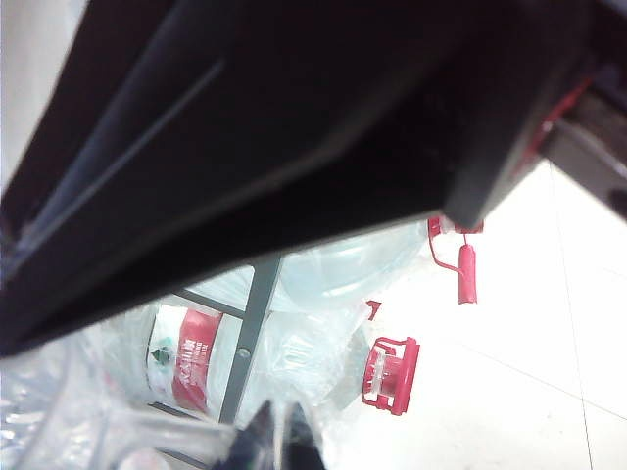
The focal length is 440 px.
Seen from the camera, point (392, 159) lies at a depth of 77 mm.
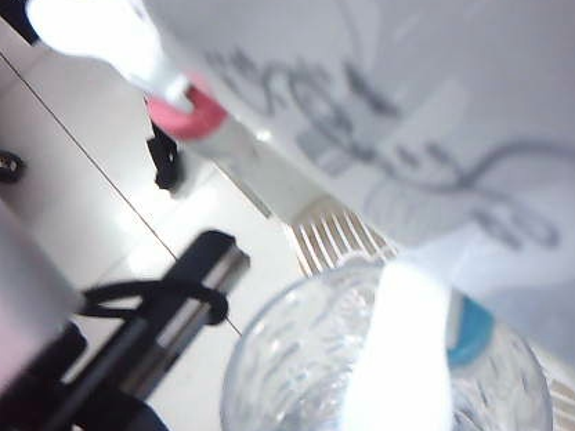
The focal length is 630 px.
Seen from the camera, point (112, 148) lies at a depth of 1355 mm.
